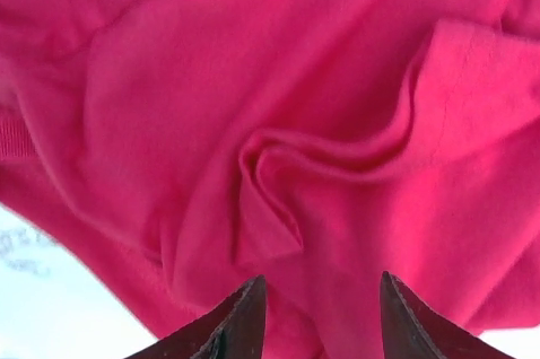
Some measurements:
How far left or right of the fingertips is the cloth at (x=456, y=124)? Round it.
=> Roughly 5 centimetres right.
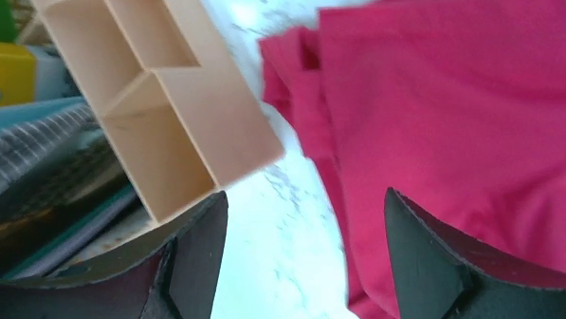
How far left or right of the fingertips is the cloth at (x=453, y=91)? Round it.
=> Roughly 9 centimetres right.
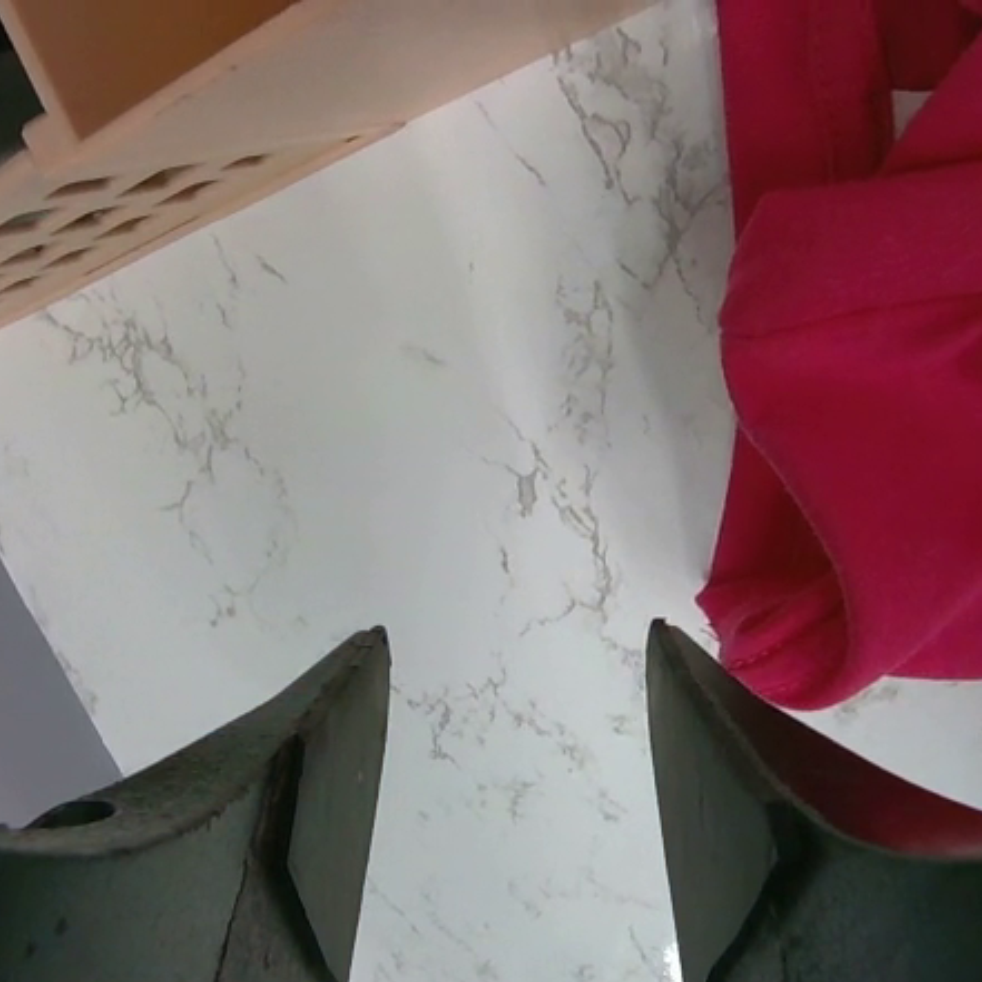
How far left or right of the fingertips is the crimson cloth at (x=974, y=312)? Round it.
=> Roughly 7 centimetres right.
